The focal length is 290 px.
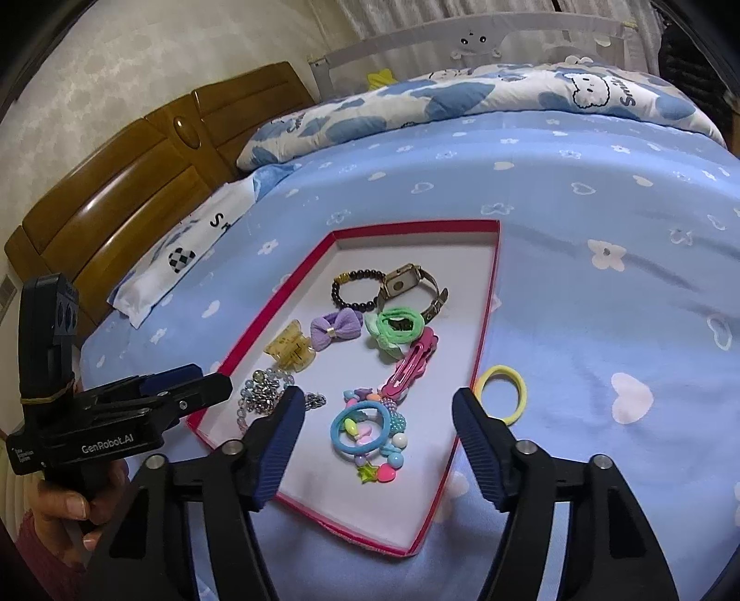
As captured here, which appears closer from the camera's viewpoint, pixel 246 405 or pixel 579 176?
pixel 246 405

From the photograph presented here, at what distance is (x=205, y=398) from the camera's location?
5.69 inches

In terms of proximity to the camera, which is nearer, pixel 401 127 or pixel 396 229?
pixel 396 229

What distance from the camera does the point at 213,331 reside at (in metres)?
0.337

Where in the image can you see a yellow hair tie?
[502, 393]

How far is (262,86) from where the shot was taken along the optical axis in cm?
103.4

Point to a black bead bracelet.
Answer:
[354,291]

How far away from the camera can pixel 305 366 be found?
0.237 metres

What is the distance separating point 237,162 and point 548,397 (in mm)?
1319

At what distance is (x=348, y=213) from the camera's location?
17.00 inches

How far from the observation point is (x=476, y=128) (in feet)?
1.835

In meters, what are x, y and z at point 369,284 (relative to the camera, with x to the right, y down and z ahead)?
(-0.006, -0.034, 0.291)

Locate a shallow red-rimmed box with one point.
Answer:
(486, 305)

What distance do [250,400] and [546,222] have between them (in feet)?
1.133

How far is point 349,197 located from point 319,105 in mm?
975

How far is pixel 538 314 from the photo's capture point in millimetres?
194

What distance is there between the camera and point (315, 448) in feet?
0.589

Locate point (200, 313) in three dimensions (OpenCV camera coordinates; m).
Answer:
(-0.274, -0.006, 0.389)

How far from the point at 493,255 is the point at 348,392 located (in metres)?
0.185
